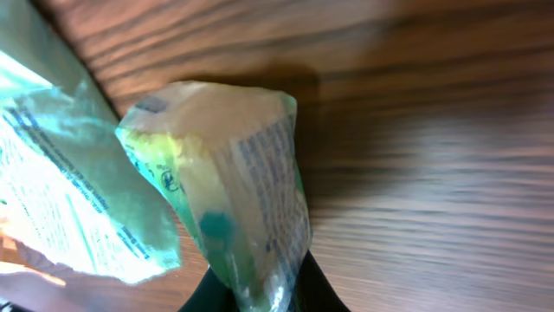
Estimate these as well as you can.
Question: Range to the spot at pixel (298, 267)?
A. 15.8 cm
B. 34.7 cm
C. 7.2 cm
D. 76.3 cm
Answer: C. 7.2 cm

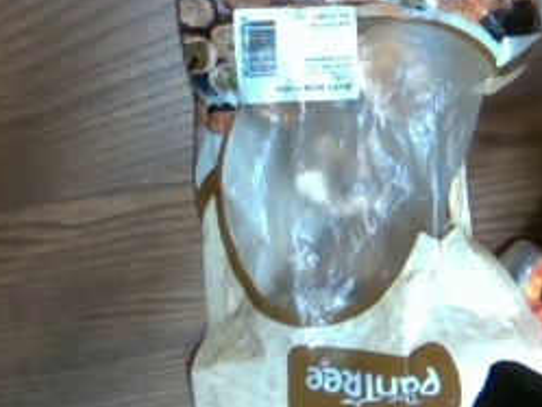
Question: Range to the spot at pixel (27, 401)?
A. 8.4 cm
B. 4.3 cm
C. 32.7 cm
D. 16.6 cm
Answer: C. 32.7 cm

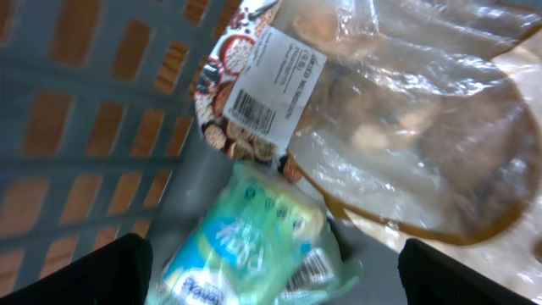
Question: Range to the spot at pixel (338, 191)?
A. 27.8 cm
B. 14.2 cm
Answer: B. 14.2 cm

